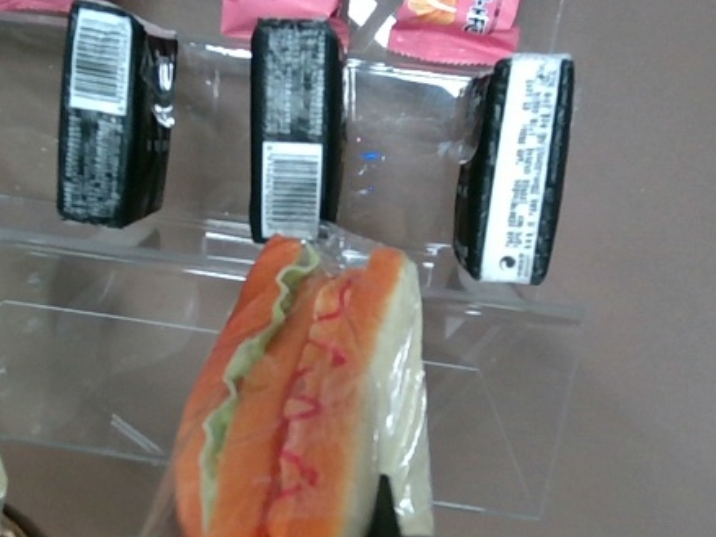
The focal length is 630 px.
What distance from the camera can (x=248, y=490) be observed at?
0.117m

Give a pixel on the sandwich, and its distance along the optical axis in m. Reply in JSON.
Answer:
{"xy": [291, 441], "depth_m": 0.125}

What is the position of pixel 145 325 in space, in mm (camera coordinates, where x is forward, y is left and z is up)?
(369, 127, -34)

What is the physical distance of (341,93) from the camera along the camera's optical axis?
21.6cm

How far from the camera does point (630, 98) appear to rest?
1.117ft

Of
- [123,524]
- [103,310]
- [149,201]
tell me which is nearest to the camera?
[149,201]

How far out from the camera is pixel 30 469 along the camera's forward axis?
38.9cm

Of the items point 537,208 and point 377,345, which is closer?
point 377,345

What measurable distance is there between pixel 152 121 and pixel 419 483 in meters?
0.157

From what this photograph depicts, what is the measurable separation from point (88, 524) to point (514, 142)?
14.16 inches

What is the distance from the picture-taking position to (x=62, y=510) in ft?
1.292

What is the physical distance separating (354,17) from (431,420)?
0.756ft

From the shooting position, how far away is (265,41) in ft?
0.665

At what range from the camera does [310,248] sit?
0.183 m

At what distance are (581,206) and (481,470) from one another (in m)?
0.166

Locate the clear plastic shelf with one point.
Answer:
(103,343)

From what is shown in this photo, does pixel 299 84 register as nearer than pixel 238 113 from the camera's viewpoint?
Yes

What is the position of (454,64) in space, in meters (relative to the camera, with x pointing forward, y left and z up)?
(0.293, -0.044, 0.094)

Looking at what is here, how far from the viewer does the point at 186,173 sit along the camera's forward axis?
350 mm
